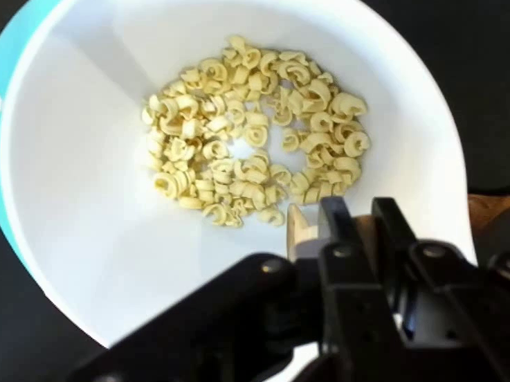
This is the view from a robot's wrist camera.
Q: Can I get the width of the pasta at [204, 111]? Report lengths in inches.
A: My estimate is 7 in.
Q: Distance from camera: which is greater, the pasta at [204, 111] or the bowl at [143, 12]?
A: Probably the pasta.
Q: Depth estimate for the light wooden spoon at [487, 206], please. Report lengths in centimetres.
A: I'd say 43 cm.
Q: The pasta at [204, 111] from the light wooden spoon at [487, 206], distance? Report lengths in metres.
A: Approximately 0.25 m.
